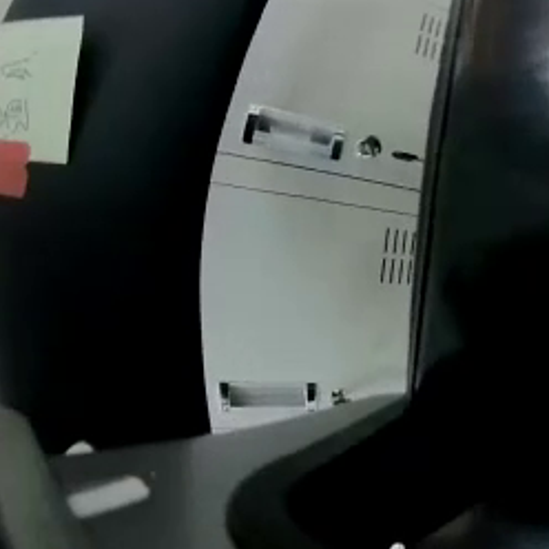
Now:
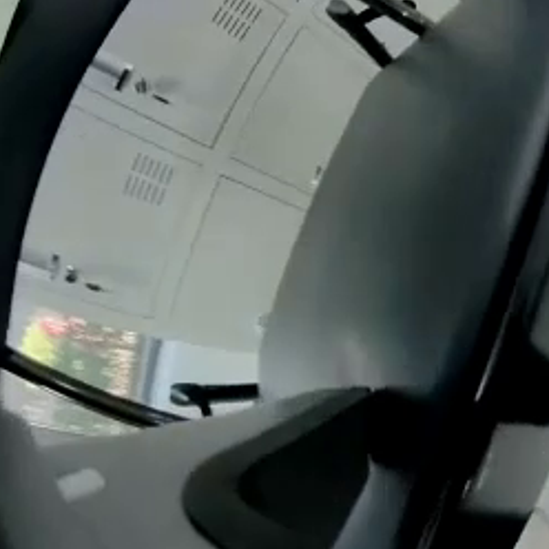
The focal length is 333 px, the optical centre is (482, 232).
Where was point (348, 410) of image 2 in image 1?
on the gripper
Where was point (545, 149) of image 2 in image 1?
moved
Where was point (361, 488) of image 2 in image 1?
on the gripper
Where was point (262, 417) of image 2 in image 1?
on the gripper
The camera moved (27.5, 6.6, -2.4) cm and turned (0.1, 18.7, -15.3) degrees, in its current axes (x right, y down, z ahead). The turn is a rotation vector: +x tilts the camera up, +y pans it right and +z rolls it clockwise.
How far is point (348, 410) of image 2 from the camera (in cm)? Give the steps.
Match in image 1: it moves with the camera, so can't triangulate
Depth by eye ≈ 9.2 cm
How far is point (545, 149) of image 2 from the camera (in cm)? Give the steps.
Match in image 1: it moved, so can't triangulate
Depth by eye ≈ 8.9 cm
